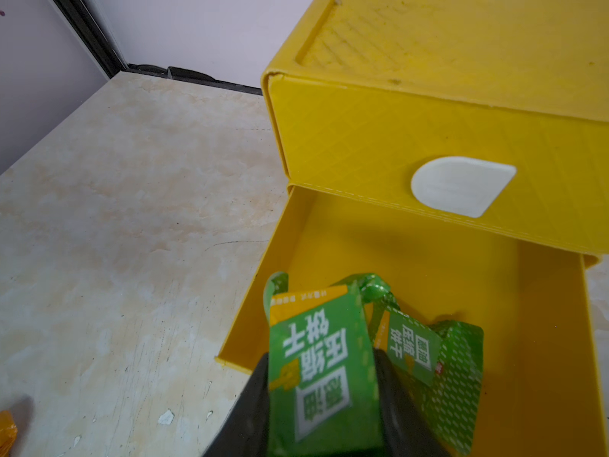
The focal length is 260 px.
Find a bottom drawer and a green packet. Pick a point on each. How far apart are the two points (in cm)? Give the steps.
Bottom drawer: at (506, 284), depth ≈ 20.2 cm
Green packet: at (323, 383), depth ≈ 7.4 cm
Difference in the image plane ≈ 14.6 cm
Depth difference = 20.2 - 7.4 = 12.8 cm
Total distance = √(difference in the image plane² + depth difference²) = √(14.6² + 12.8²) = 19.4 cm
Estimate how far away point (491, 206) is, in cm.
13.1
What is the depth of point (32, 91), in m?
0.464
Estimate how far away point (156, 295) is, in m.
0.296
